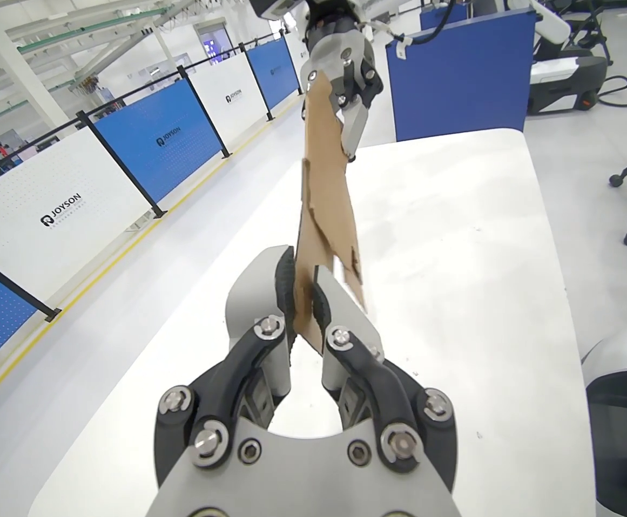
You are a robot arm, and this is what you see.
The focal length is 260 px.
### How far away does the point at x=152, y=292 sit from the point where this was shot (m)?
1.75 meters

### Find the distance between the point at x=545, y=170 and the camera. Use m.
1.48 meters

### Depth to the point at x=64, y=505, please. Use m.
0.26 meters

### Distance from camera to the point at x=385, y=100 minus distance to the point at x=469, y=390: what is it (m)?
3.03 meters

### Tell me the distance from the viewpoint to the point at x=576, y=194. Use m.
1.27 meters

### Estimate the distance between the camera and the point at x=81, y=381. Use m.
1.31 meters

